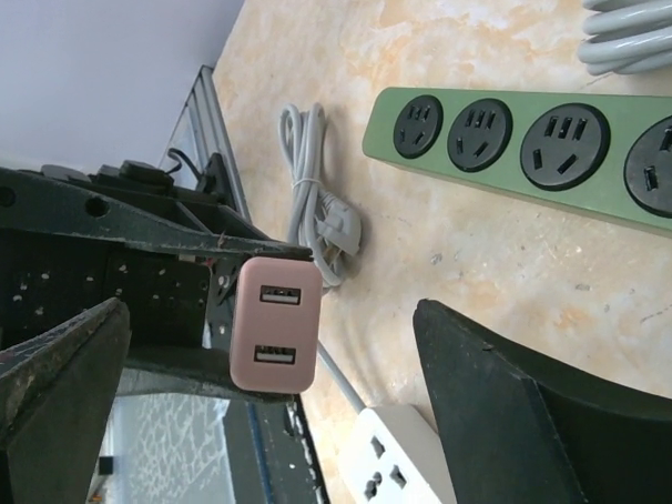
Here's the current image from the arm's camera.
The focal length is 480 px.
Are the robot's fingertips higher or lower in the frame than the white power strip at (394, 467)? higher
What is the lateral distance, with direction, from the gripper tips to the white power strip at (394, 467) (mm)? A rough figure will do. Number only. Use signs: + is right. +57
